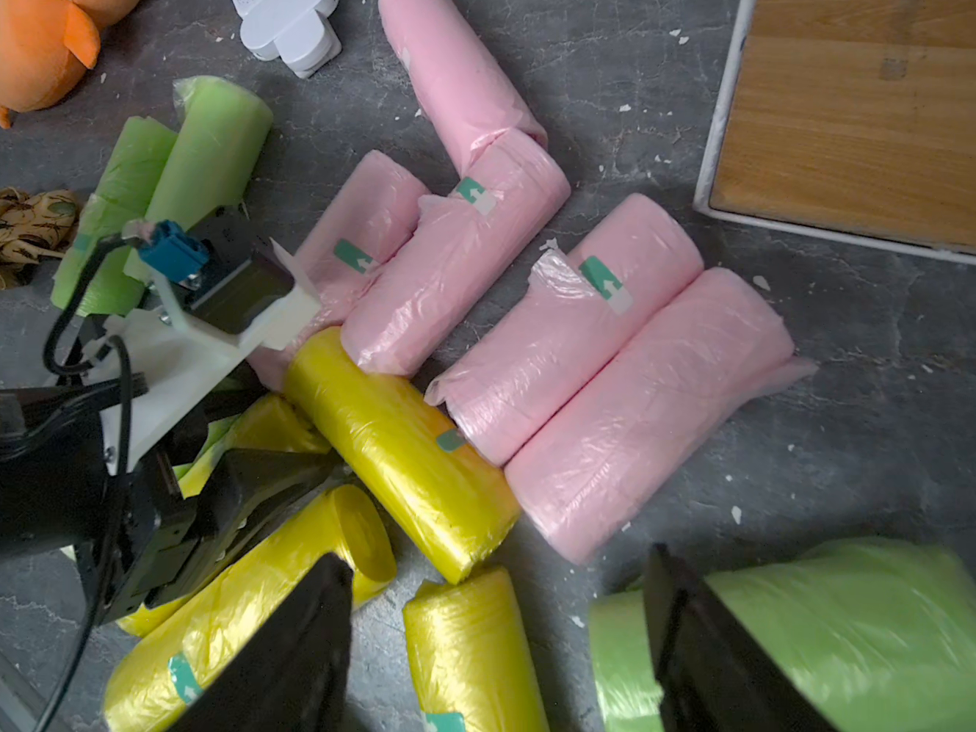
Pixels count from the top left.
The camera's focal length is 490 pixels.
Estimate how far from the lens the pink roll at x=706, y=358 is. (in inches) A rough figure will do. 8 inches
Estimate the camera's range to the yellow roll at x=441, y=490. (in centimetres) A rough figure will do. 22 centimetres
